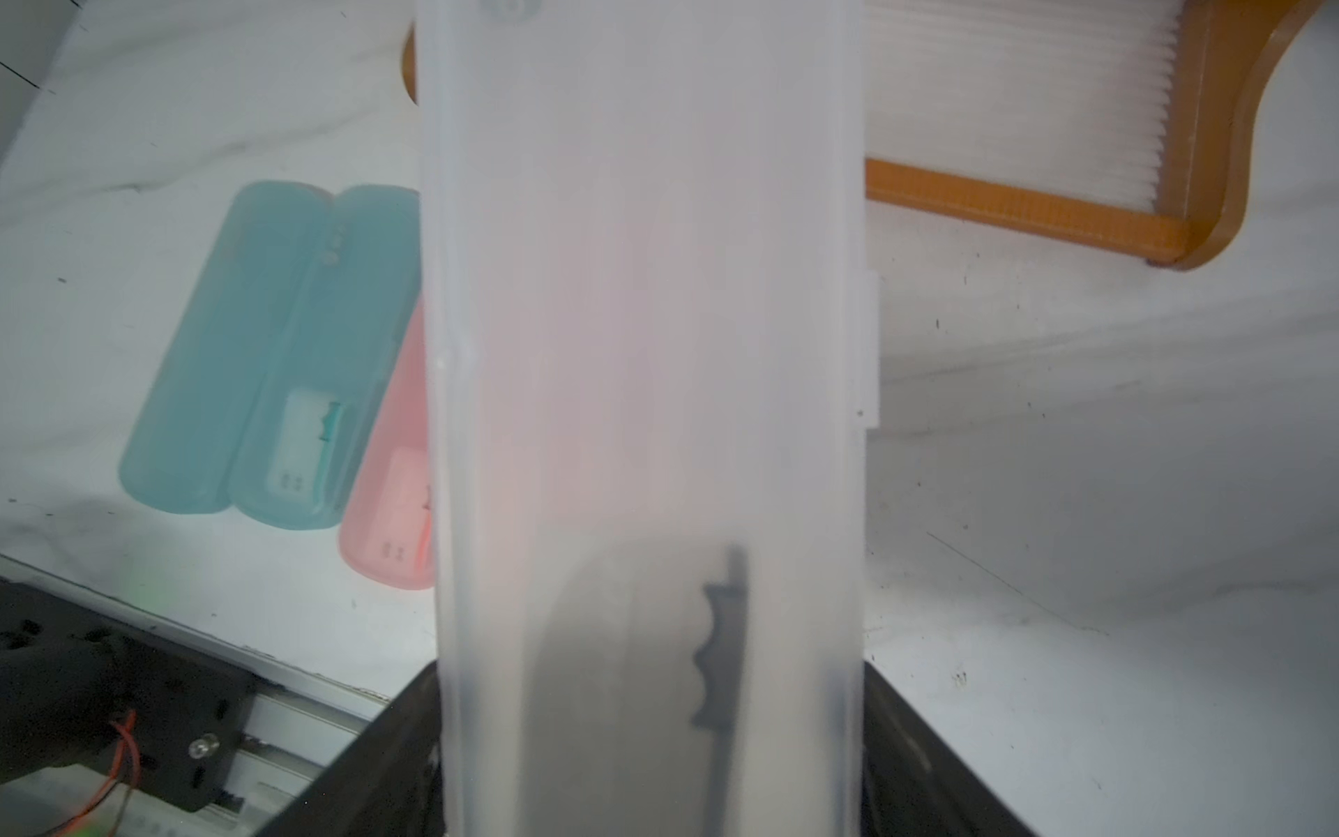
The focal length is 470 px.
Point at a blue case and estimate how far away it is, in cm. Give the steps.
Pixel: (295, 469)
Endpoints: (275, 525), (392, 187)
Apparent span = √((392 − 275)² + (525 − 187)²) = 358 px
Real span ≈ 22.4 cm
Depth = focal length × real span ÷ apparent span = 470 × 22.4 ÷ 358 = 29.4 cm
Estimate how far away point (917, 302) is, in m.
0.291
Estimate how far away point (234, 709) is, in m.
0.280
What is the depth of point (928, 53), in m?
0.314
